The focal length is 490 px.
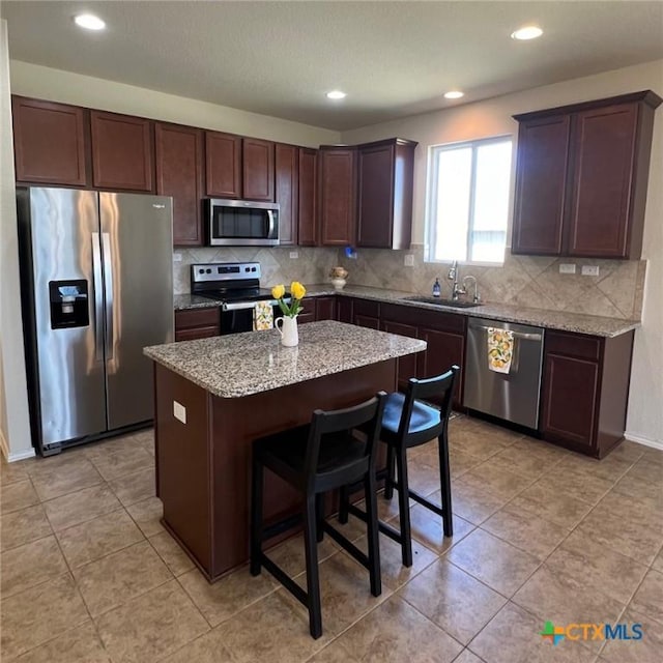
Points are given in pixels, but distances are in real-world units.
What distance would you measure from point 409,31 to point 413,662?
3158 mm

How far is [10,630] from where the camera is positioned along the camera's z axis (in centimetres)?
183

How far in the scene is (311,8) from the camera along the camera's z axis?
263 cm

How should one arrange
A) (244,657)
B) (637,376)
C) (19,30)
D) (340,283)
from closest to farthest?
1. (244,657)
2. (19,30)
3. (637,376)
4. (340,283)

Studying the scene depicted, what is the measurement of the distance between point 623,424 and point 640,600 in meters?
1.88

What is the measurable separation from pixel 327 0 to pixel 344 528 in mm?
2722

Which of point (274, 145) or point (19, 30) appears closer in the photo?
point (19, 30)

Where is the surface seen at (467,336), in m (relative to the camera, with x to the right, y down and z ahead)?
(1.10, 0.04, 3.96)

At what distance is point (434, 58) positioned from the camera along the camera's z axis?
3.31 m

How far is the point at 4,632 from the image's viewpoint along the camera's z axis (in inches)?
71.9

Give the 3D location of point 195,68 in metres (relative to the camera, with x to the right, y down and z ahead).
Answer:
(-1.00, -1.93, 3.61)

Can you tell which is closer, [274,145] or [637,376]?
[637,376]

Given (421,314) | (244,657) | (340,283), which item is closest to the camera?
(244,657)

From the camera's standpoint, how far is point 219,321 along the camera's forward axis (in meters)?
4.12

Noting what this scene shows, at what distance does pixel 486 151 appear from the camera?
442cm

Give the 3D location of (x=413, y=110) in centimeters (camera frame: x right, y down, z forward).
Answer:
(79, -211, 470)

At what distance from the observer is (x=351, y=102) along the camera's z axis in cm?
445

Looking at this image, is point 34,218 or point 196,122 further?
point 196,122

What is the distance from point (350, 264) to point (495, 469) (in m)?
3.18

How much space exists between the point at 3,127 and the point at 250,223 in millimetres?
2088

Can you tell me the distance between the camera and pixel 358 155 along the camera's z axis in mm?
5078

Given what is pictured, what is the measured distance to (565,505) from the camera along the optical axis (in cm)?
277

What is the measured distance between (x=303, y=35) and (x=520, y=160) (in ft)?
6.14
